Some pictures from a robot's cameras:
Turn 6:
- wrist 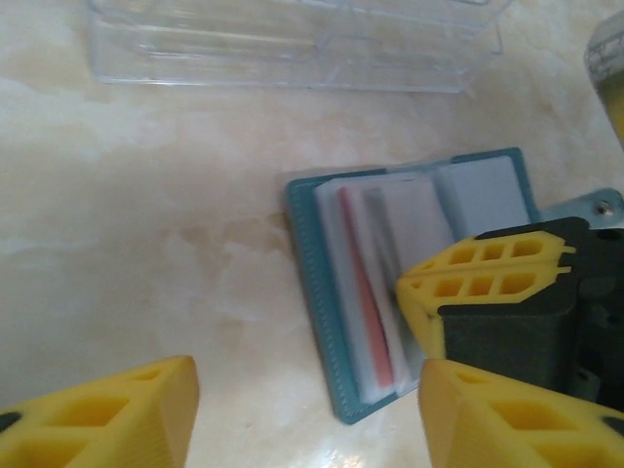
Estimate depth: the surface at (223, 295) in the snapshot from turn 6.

Looks like 147 mm.

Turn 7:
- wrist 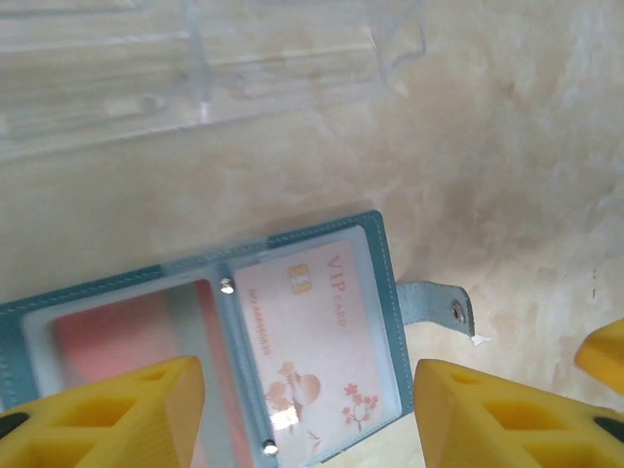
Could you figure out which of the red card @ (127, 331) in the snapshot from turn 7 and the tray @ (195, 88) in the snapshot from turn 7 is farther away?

That's the tray.

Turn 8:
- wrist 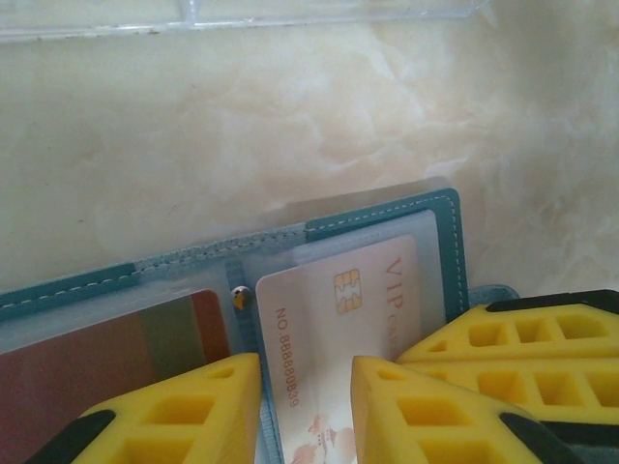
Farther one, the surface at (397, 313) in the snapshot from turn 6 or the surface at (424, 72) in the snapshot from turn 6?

The surface at (424, 72) in the snapshot from turn 6.

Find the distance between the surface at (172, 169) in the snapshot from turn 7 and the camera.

Its depth is about 153 mm.

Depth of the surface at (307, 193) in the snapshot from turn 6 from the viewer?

It's roughly 160 mm from the lens.

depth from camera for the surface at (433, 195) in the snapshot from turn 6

190 mm.

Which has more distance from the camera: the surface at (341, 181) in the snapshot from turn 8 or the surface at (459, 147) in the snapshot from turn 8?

The surface at (459, 147) in the snapshot from turn 8.

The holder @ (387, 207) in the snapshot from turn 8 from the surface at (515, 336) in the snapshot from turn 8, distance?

That's roughly 52 mm.

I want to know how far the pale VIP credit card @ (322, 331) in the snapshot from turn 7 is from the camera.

The camera is 166 mm from the pale VIP credit card @ (322, 331) in the snapshot from turn 7.

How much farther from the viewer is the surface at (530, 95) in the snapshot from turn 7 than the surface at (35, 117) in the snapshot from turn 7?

That's about 109 mm.

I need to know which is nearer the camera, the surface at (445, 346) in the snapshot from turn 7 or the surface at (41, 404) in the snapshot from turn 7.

The surface at (41, 404) in the snapshot from turn 7 is closer.

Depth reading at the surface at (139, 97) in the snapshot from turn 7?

It's about 149 mm away.

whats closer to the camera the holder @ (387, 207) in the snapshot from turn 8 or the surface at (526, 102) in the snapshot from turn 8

The holder @ (387, 207) in the snapshot from turn 8, it seems.

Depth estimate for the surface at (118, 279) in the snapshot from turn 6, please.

The depth is 131 mm.

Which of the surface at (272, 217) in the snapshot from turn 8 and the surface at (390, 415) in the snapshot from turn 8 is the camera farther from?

My answer is the surface at (272, 217) in the snapshot from turn 8.

